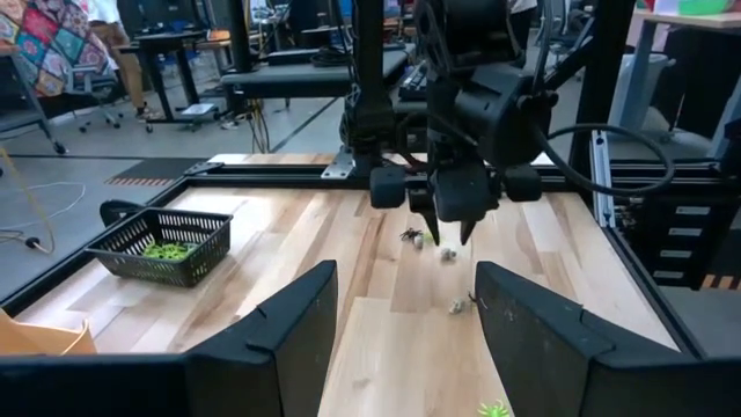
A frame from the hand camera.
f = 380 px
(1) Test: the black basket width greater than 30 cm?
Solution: Nope
